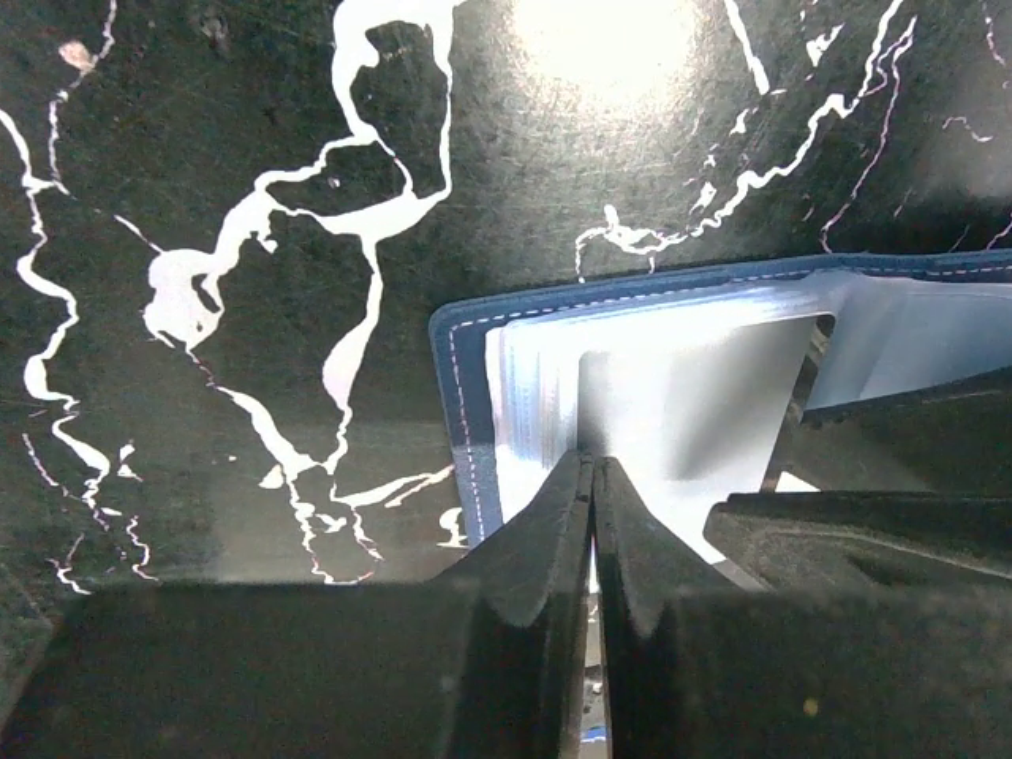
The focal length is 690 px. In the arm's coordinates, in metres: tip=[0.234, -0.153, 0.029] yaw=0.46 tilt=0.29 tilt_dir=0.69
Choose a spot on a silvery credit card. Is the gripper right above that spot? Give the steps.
Silvery credit card: at (702, 415)
Where the gripper would land: (574, 421)
Gap right in the picture ~ 0.028 m
Gap up in the picture ~ 0.004 m
Picture right, in the arm's axes = (cos(yaw), sin(yaw)) = (cos(0.46), sin(0.46)) = (0.896, 0.444)
Picture up, in the arm's axes = (-sin(yaw), cos(yaw)) = (-0.444, 0.896)
Move = gap right * picture right + gap up * picture up = 0.028 * (0.896, 0.444) + 0.004 * (-0.444, 0.896) = (0.023, 0.016) m
New position = tip + move = (0.234, -0.153) + (0.023, 0.016) = (0.257, -0.137) m
Distance to move = sqrt(0.023**2 + 0.016**2) = 0.028 m
Lined up (within 0.02 m)? 0.028 >= 0.02, so no
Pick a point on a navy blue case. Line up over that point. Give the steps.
Navy blue case: at (460, 389)
Where the gripper would land: (574, 421)
Gap right in the picture ~ -0.023 m
Gap up in the picture ~ 0.020 m
Picture right, in the arm's axes = (cos(yaw), sin(yaw)) = (cos(0.46), sin(0.46)) = (0.896, 0.444)
Picture up, in the arm's axes = (-sin(yaw), cos(yaw)) = (-0.444, 0.896)
Move = gap right * picture right + gap up * picture up = -0.023 * (0.896, 0.444) + 0.020 * (-0.444, 0.896) = (-0.029, 0.008) m
New position = tip + move = (0.234, -0.153) + (-0.029, 0.008) = (0.205, -0.145) m
Distance to move = sqrt((-0.029)**2 + 0.008**2) = 0.030 m
Lined up already (within 0.02 m)? 0.030 >= 0.02, so no
